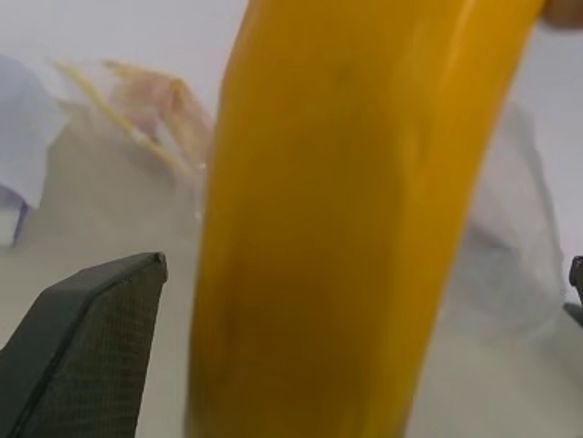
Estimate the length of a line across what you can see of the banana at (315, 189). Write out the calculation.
True size ~ 3.2 cm
Opposite edges: (213, 154), (459, 238)
Apparent size = sqrt((459 - 213)**2 + (238 - 154)**2) = 260 px
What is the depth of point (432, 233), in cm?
6.6
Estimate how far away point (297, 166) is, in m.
0.069
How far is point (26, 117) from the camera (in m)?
0.394
